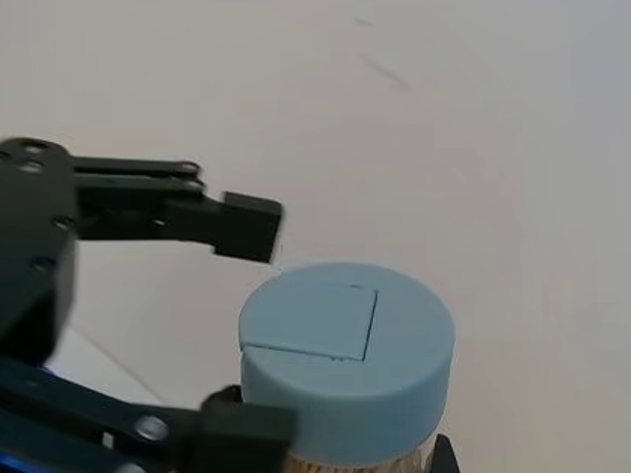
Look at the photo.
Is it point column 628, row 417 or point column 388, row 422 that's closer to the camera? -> Point column 388, row 422, it seems.
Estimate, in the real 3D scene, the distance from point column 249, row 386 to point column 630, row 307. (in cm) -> Looks like 30.1 centimetres.
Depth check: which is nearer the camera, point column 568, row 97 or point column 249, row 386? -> Point column 249, row 386 is nearer the lens.
